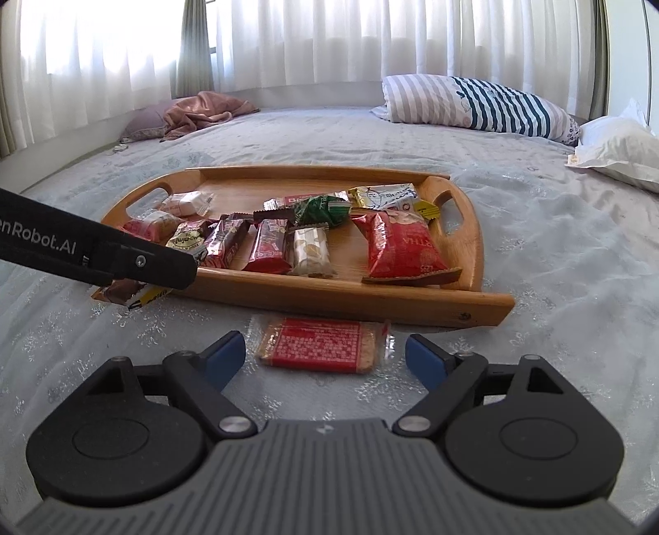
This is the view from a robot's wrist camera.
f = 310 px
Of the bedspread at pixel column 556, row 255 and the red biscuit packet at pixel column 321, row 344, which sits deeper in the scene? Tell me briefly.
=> The bedspread is the farther one.
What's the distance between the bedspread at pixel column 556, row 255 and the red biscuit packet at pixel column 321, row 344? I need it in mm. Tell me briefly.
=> That's roughly 231 mm.
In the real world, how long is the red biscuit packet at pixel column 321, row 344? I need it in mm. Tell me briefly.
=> Maybe 64 mm.
